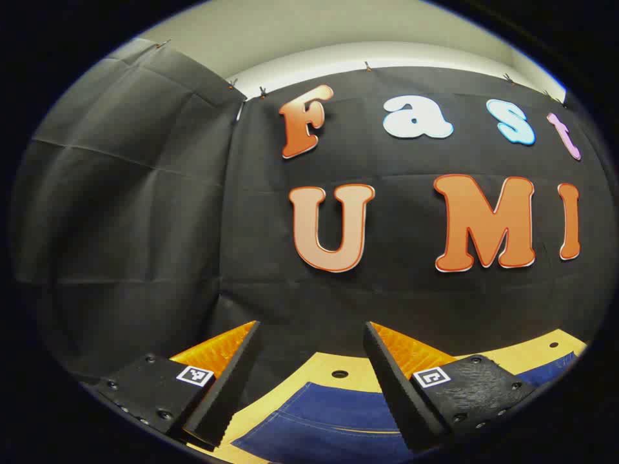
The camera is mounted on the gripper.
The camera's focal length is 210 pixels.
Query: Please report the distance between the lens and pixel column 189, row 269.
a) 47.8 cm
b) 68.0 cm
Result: b
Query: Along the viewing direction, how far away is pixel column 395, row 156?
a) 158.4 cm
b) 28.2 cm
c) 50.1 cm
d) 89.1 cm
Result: c
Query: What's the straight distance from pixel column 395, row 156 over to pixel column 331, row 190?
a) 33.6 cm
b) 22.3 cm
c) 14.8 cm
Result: b
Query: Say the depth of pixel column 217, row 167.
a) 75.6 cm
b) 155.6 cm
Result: a
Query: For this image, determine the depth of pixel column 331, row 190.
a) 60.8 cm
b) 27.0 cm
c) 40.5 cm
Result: a
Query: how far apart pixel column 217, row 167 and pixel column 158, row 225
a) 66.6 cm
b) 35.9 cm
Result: b
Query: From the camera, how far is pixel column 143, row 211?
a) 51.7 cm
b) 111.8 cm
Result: a
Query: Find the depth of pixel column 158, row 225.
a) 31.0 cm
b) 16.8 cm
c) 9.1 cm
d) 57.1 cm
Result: d
